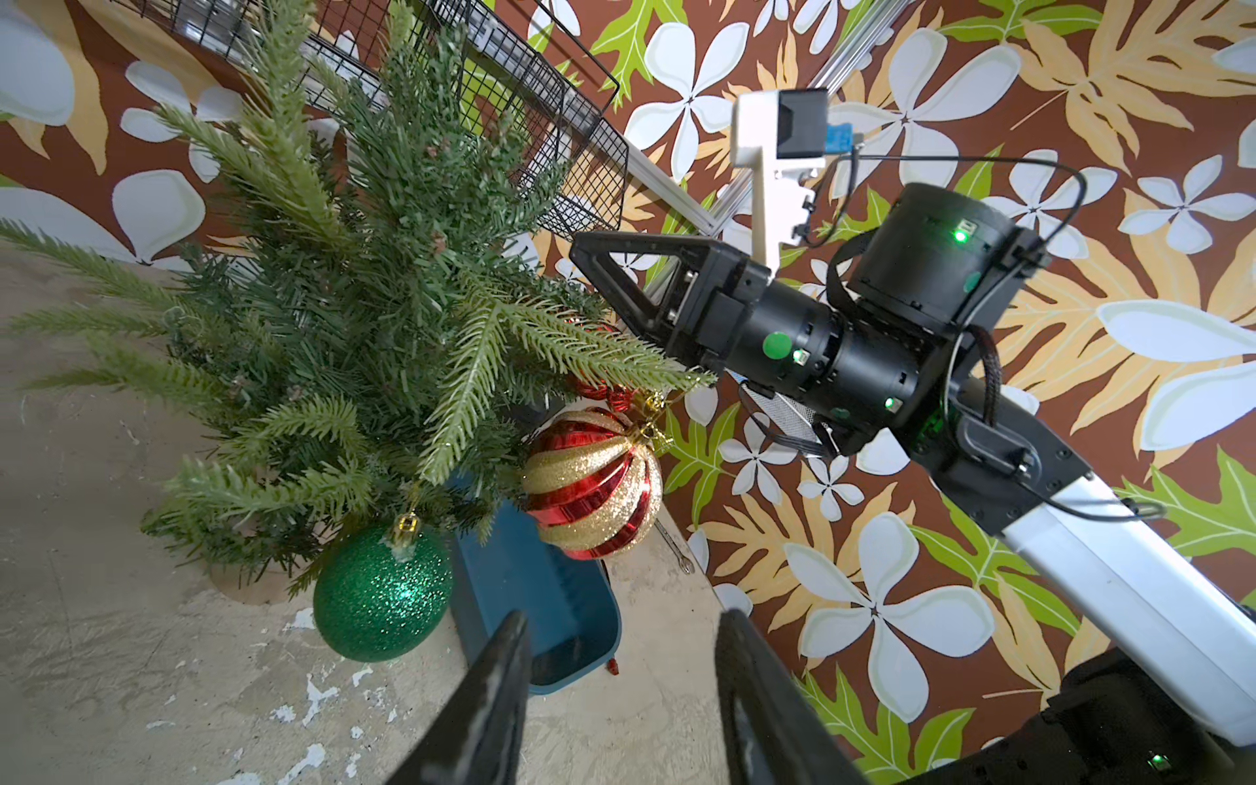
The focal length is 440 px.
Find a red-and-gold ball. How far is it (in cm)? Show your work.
Pixel: (591, 470)
Edge pixels: (526, 492), (660, 475)
Apparent size = √((660 - 526)² + (492 - 475)²) = 135 px
True size ≈ 7.1 cm
Distance = focal length × true size / apparent size = 440 × 7.1 / 135 = 23.1 cm
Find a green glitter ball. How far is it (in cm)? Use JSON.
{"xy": [381, 598], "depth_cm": 18.3}
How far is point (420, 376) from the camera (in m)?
0.211
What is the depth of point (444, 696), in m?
0.385
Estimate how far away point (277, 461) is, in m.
0.209
